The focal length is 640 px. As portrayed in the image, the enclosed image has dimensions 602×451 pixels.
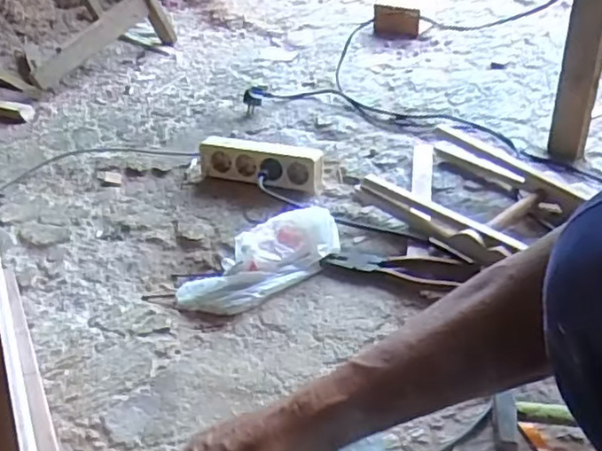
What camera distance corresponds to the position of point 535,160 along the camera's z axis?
0.994 m

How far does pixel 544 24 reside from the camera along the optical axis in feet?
4.567

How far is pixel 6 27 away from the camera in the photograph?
155.8 centimetres

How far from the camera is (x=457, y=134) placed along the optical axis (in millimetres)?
1060

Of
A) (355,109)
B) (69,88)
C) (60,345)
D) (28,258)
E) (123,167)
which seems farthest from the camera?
(69,88)

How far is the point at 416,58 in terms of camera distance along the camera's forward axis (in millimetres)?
1369

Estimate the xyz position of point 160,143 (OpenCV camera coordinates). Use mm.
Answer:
(-254, -146, 1145)

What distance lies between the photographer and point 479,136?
1.058m

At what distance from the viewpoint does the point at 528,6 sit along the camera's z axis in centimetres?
166.0

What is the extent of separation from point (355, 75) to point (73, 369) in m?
0.838

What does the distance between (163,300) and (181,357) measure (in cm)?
13.6

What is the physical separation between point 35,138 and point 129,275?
477 mm

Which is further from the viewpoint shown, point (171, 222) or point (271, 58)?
point (271, 58)

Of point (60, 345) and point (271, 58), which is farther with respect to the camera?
point (271, 58)

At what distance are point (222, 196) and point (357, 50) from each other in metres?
0.592

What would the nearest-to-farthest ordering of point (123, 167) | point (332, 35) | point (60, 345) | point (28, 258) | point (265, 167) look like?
1. point (60, 345)
2. point (28, 258)
3. point (265, 167)
4. point (123, 167)
5. point (332, 35)

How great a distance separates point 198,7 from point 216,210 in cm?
93.2

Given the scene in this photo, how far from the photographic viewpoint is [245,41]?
1.518 metres

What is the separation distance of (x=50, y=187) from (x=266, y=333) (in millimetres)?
518

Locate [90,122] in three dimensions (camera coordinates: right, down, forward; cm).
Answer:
(-40.8, -19.9, 122.3)

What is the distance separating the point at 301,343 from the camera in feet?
2.374

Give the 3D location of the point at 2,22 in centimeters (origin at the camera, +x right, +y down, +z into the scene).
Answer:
(-74.1, -50.2, 156.4)

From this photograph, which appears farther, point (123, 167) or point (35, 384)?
point (123, 167)
